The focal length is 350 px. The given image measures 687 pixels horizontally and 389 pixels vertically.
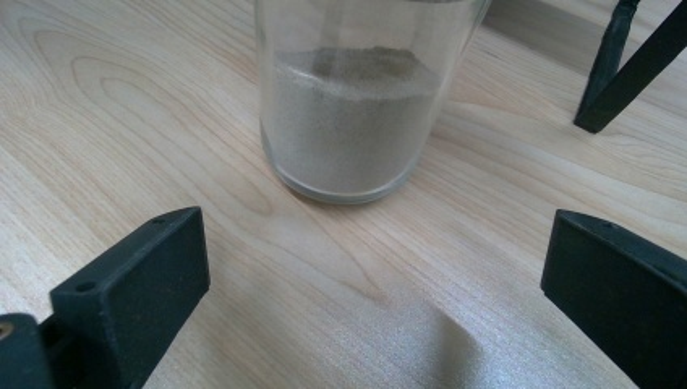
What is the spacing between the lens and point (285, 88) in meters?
0.12

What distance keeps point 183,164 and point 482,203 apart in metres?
0.14

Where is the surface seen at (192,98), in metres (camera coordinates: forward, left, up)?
(0.185, 0.079, 0.051)

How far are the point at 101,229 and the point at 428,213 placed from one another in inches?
5.29

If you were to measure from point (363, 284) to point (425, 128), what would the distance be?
0.06m

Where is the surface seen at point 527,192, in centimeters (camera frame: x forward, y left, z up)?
(17.5, -9.2, 0.1)

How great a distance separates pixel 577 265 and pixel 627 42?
28.6 cm

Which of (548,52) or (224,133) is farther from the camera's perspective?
(548,52)

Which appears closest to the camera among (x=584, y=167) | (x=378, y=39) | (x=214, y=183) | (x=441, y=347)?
(x=378, y=39)

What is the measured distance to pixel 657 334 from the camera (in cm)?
6.7

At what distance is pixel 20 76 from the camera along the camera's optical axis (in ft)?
0.58

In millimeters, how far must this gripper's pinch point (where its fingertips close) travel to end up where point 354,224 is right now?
39

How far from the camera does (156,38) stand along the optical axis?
21.2cm

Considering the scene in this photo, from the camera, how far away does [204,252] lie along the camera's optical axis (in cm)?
9.0

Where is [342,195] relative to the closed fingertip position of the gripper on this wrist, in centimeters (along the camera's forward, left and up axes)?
(3.2, 0.9, 0.6)

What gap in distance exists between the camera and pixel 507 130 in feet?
0.66

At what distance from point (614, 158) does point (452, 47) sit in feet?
0.50

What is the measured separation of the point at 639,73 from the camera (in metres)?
0.18

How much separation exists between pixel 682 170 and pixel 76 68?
34.0cm

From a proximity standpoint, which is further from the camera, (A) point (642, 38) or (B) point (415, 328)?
(A) point (642, 38)

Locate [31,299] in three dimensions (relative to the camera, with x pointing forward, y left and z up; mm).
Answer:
(117, 104, -35)

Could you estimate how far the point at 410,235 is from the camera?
0.496 feet

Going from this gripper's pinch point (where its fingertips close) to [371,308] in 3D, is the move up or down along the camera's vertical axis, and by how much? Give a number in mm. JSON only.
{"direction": "down", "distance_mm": 36}

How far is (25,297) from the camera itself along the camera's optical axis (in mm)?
117

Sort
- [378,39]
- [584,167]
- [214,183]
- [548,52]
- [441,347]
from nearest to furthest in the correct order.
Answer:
1. [378,39]
2. [441,347]
3. [214,183]
4. [584,167]
5. [548,52]

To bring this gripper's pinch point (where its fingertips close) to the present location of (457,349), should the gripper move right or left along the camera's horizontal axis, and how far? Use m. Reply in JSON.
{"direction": "right", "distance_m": 0.032}

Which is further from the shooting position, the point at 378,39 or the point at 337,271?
the point at 337,271
